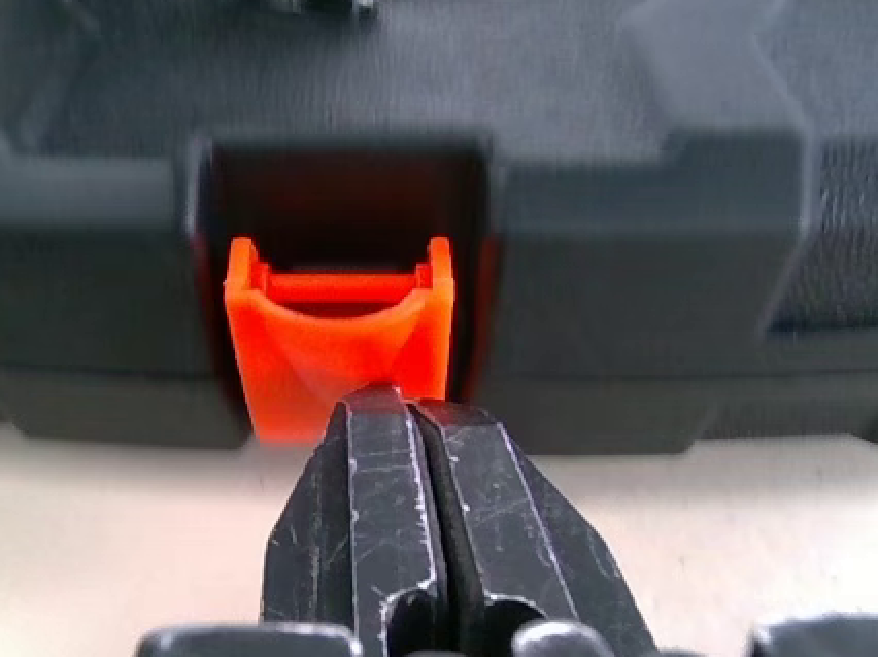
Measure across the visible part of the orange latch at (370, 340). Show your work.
True size ≈ 2.7 cm
Edges: (233, 340), (450, 340)
Size in pixels = 450 - 233 = 217 px
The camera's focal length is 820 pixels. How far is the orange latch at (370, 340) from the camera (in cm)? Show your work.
Distance from the camera = focal length × true size / size in pixels = 820 × 2.7 / 217 = 10.2 cm
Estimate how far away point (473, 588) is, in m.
0.06
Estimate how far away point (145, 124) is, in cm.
10.0
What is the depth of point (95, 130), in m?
0.10
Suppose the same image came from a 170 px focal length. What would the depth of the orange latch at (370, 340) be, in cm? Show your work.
Distance from the camera = focal length × true size / size in pixels = 170 × 2.7 / 217 = 2.1 cm
